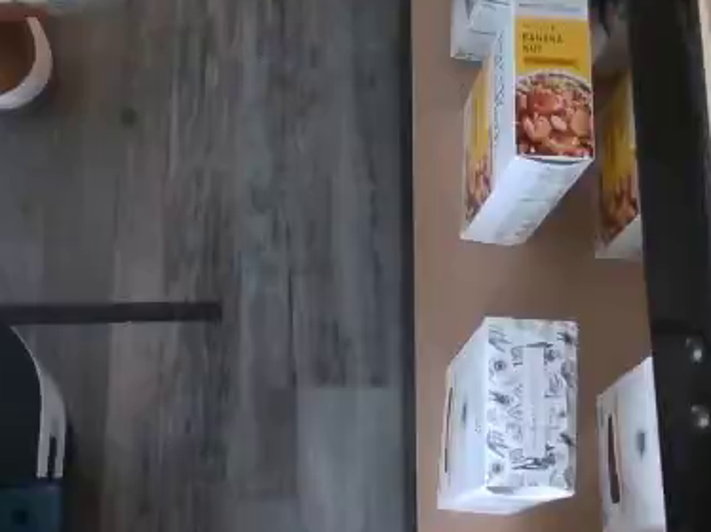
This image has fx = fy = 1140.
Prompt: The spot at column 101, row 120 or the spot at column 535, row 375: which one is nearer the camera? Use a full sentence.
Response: The nearer to the camera, of the spot at column 101, row 120 and the spot at column 535, row 375, is the spot at column 535, row 375.

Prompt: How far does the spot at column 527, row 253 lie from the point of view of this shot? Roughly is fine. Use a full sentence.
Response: The spot at column 527, row 253 has a depth from the camera of 1.0 m.

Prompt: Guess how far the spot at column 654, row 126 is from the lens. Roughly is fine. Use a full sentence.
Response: The estimated depth of the spot at column 654, row 126 from the camera is 0.7 m.

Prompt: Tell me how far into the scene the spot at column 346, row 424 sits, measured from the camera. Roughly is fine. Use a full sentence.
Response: The camera depth at the spot at column 346, row 424 is 1.2 m.

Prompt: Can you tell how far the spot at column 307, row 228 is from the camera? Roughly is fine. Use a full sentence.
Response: The camera is separated from the spot at column 307, row 228 by 1.3 m.

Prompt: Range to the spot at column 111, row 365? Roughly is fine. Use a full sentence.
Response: The distance from the camera to the spot at column 111, row 365 is 1.2 m.

